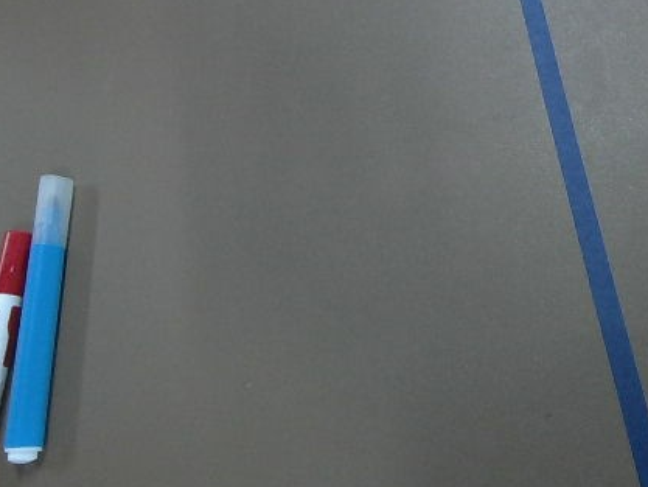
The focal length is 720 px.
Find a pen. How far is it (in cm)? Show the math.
Location: (45, 271)
Edges: (22, 462), (55, 176)
Size in the image = √((55 − 22)² + (462 − 176)²) = 288 px
Physical size ≈ 13.3 cm
Distance = focal length × physical size / size in the image = 720 × 13.3 / 288 = 33.2 cm
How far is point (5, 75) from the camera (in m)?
0.398
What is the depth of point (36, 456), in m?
0.317
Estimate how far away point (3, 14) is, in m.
0.412
